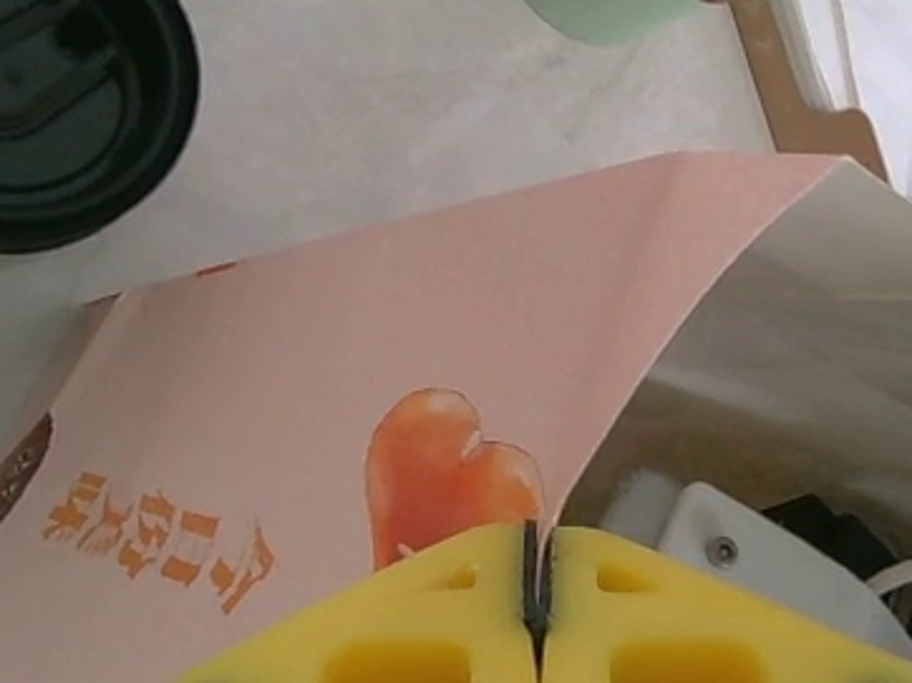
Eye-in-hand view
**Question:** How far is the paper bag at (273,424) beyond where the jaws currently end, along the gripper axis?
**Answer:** Estimated 5.8 cm.

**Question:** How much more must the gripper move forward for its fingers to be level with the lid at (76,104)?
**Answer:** Around 19.2 cm to go.

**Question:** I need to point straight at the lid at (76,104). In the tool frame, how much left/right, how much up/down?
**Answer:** The alignment correction needed for the lid at (76,104) in the gripper's own frame is 12.7 cm to the left and 2.3 cm down.

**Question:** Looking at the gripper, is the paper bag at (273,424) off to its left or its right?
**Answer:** left

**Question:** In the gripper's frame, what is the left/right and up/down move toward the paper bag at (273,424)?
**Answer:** It's 4.1 cm to the left and 2.8 cm down in the gripper's frame.

